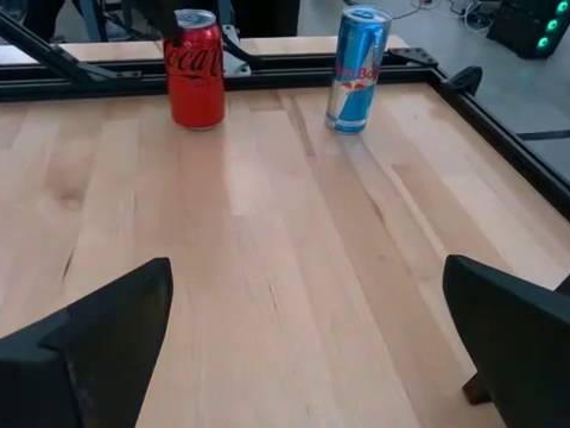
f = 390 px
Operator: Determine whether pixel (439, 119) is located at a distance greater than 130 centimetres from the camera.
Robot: no
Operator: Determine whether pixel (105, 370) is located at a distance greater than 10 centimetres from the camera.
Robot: no
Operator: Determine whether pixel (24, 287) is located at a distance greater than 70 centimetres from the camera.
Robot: no
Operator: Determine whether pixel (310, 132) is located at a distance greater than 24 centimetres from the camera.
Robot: yes
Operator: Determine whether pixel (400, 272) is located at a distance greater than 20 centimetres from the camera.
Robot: yes
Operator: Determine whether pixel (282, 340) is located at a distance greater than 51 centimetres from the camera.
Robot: no
